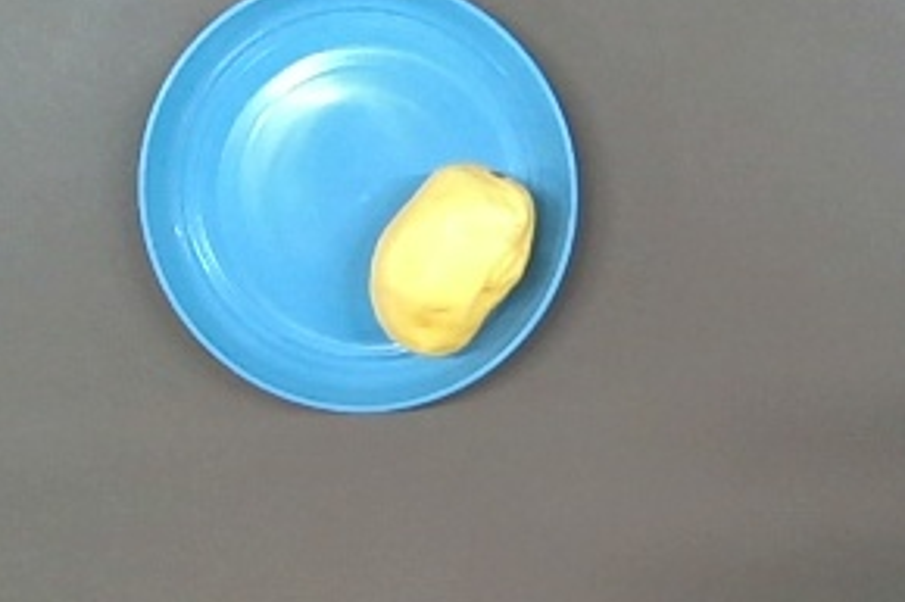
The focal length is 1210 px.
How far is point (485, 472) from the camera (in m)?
0.594
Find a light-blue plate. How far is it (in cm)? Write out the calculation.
Position in the image: (332, 88)
Edge pixels: (138, 191), (575, 191)
Size in the image = 575 - 138 = 437 px
True size: about 20.0 cm
Depth = focal length * true size / size in the image = 1210 * 20.0 / 437 = 55.4 cm
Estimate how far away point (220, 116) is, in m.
0.555
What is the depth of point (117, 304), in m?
0.576
